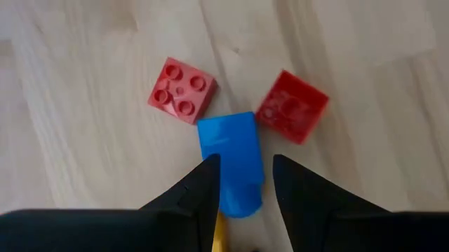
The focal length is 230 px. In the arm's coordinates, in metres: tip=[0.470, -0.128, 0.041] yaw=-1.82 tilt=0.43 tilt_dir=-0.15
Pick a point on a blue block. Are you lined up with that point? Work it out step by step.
Blue block: at (230, 162)
Where the gripper would land: (246, 165)
Error right in the picture ≈ -0.009 m
Error up in the picture ≈ 0.002 m
Picture right, in the arm's axes = (cos(yaw), sin(yaw)) = (cos(-1.82), sin(-1.82)) = (-0.247, -0.969)
Picture up, in the arm's axes = (-sin(yaw), cos(yaw)) = (0.969, -0.247)
Move = error right × picture right + error up × picture up = -0.009 × (-0.247, -0.969) + 0.002 × (0.969, -0.247) = (0.004, 0.008) m
Goal = tip + move = (0.470, -0.128) + (0.004, 0.008) = (0.474, -0.120) m
Length of the move = √(0.004² + 0.008²) = 0.009 m
Lined up (within 0.02 m)? 0.009 < 0.02, so yes
